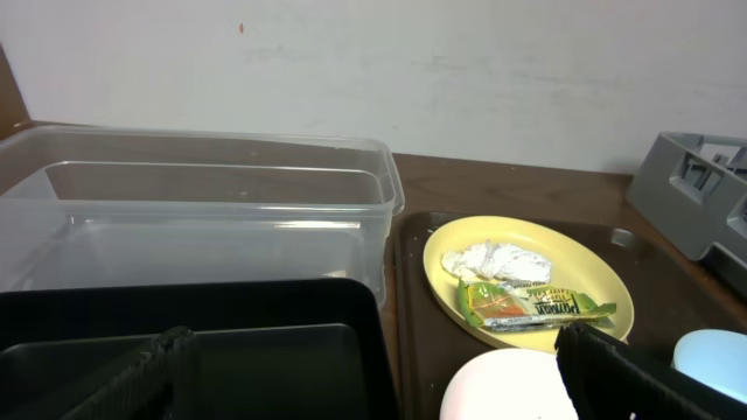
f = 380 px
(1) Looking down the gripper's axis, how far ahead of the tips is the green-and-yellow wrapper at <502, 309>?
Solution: about 7 inches
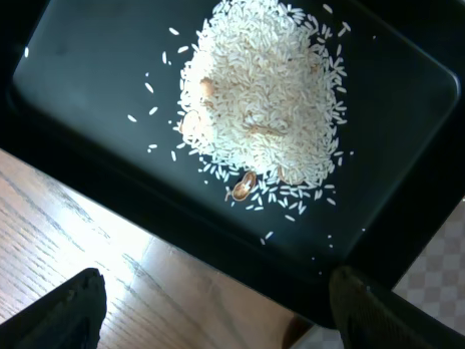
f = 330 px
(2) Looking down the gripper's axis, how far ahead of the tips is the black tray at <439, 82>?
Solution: about 6 inches
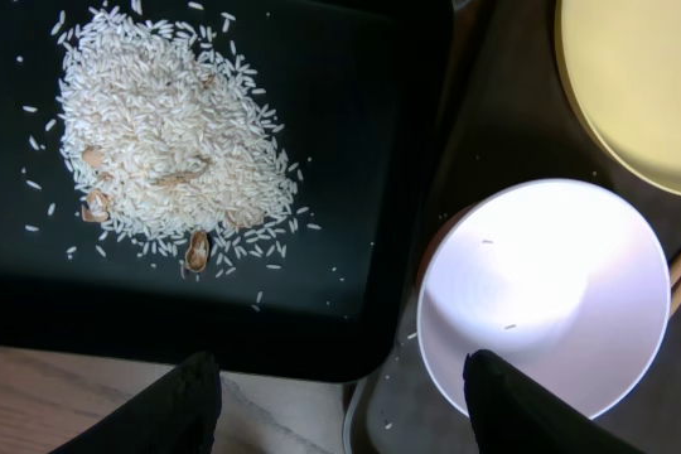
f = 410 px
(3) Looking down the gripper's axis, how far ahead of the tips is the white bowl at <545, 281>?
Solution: about 5 inches
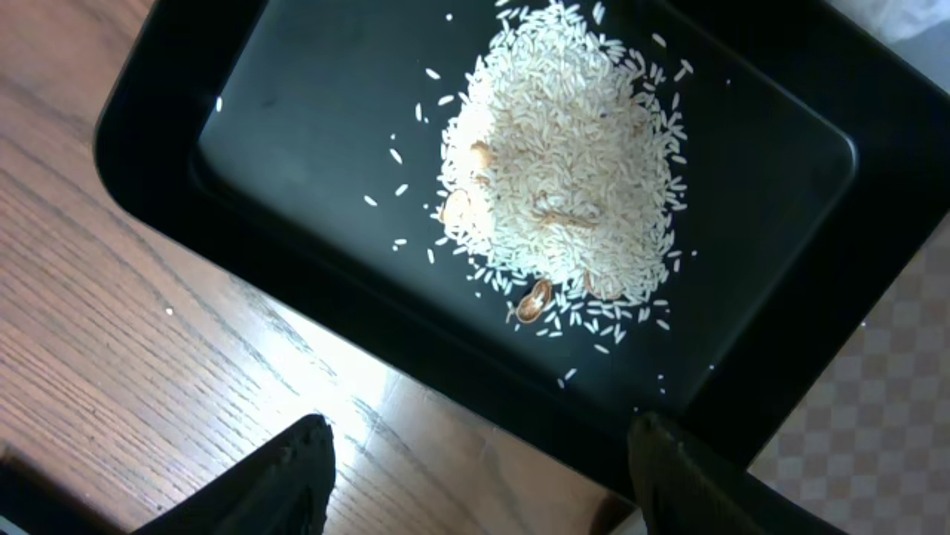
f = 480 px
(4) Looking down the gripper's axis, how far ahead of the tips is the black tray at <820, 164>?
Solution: about 5 inches
